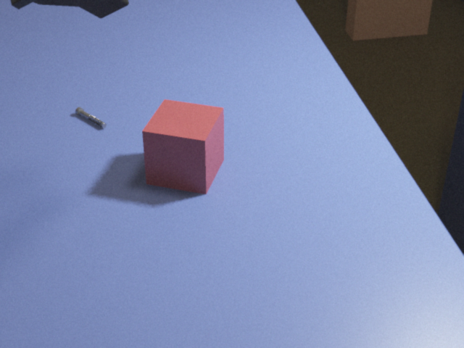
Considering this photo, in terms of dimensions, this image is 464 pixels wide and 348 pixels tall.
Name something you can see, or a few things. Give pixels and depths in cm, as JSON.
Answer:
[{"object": "block", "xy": [184, 146], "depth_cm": 46.7}]

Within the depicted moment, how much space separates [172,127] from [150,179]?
4.0 cm

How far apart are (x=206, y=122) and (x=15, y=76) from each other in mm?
214

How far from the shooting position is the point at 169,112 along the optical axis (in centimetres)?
48.7

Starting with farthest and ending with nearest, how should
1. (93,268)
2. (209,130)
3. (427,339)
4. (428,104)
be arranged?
(428,104), (209,130), (93,268), (427,339)

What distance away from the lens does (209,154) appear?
1.562ft

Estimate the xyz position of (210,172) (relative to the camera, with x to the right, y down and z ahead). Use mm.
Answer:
(-14, -1, 486)

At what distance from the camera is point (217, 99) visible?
582mm

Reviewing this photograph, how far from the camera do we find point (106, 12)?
0.414 meters

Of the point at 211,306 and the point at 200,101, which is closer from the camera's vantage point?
the point at 211,306

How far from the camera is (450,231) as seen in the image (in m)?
1.389

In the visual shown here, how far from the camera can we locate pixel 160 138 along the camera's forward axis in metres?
0.468

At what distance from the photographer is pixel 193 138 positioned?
0.462m

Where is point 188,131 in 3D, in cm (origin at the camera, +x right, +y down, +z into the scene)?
(-2.7, -2.6, 46.8)

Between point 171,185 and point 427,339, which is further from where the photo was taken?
point 171,185

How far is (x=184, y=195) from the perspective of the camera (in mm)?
483

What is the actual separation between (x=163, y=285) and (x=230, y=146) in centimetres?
14.3

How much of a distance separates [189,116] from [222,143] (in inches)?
1.37
